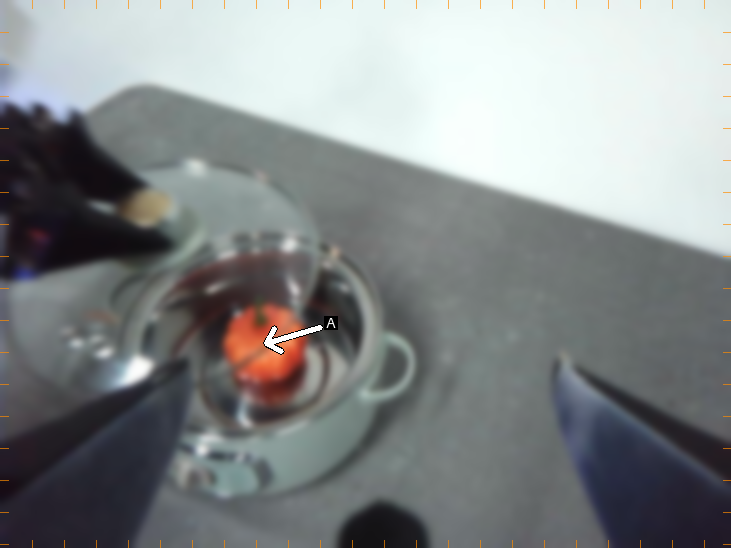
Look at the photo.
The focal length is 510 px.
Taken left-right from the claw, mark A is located ten centimetres left.
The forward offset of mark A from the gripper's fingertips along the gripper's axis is thirty-one centimetres.
